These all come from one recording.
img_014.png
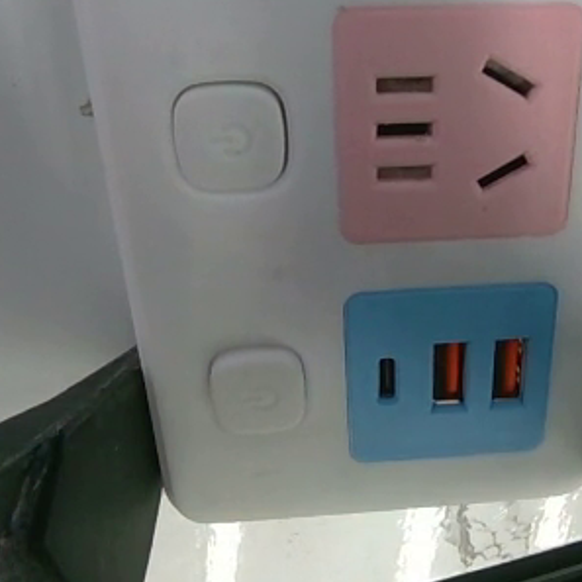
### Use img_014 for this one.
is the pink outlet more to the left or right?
right

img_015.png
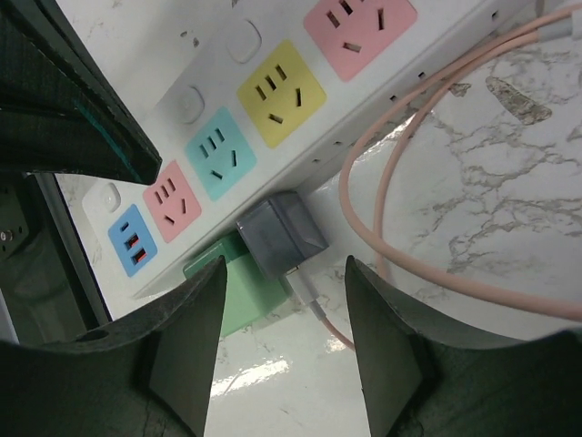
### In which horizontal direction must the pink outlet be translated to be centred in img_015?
right

